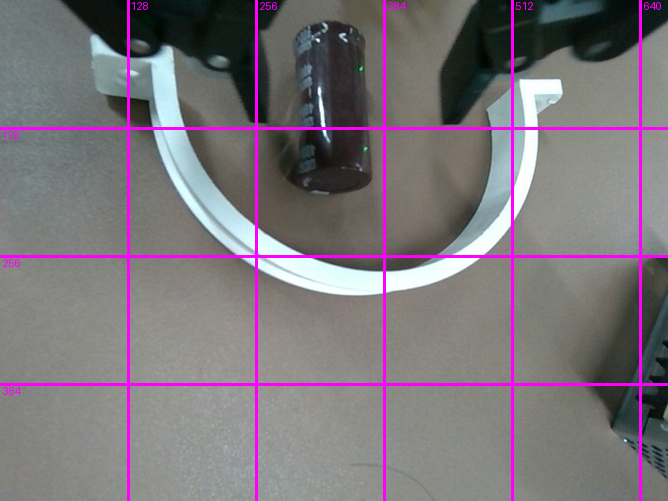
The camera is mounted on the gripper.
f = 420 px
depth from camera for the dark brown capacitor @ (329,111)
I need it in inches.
Its depth is about 5.7 inches.
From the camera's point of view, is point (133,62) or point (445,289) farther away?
That would be point (445,289).
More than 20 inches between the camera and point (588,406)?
no
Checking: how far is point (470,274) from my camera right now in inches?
Roughly 7.3 inches.
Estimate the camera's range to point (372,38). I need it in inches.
The camera is 7.7 inches from point (372,38).
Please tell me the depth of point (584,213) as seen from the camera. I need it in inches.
Looks like 8.4 inches.
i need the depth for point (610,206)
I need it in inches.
Maybe 8.7 inches.
